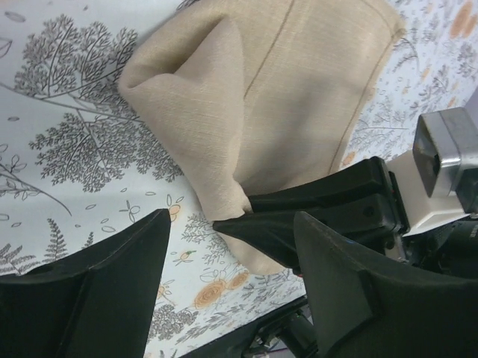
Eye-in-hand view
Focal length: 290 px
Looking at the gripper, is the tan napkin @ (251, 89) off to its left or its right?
Looks like right.
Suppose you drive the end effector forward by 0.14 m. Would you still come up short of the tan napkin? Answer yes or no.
no
